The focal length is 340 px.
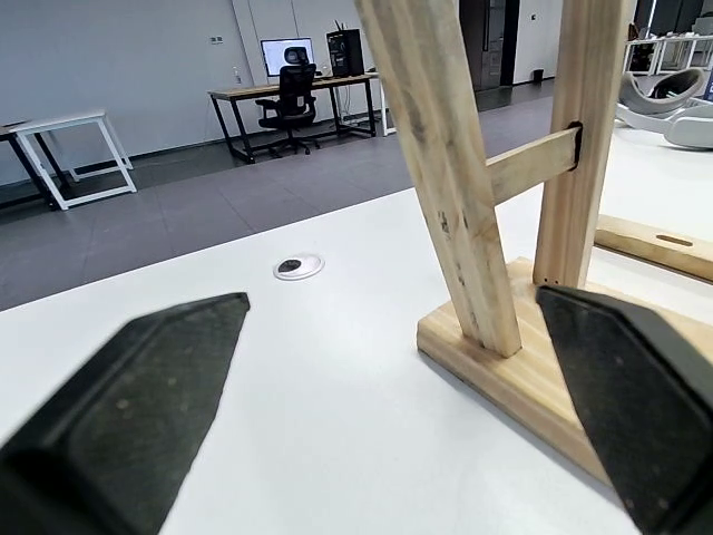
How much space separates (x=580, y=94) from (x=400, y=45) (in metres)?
0.120

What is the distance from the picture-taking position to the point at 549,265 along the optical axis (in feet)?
0.856

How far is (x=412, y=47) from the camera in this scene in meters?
0.138

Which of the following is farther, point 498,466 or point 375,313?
point 375,313

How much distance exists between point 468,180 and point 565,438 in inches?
5.86

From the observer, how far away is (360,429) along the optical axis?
22.0cm

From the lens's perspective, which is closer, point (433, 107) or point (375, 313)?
point (433, 107)

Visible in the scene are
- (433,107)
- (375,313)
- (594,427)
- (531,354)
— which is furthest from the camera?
(375,313)

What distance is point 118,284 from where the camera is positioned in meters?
0.398

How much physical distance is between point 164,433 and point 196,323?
22 millimetres

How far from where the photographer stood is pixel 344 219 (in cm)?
50.2

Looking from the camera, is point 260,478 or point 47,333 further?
point 47,333

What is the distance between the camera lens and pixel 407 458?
0.201 metres

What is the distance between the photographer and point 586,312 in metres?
0.073

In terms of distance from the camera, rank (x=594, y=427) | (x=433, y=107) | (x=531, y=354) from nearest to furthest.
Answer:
(x=594, y=427)
(x=433, y=107)
(x=531, y=354)

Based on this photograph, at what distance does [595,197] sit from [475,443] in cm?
17.4

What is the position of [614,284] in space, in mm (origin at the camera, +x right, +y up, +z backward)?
(229, 0, -316)

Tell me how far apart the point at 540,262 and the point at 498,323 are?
0.093m

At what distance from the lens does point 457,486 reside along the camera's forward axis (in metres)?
0.185

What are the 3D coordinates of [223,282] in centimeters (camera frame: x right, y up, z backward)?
(-16.7, 0.3, -38.5)

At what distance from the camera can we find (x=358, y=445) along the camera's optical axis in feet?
0.692

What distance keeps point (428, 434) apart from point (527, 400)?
63 millimetres

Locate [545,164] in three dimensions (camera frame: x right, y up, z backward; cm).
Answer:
(10.2, 6.9, -19.5)
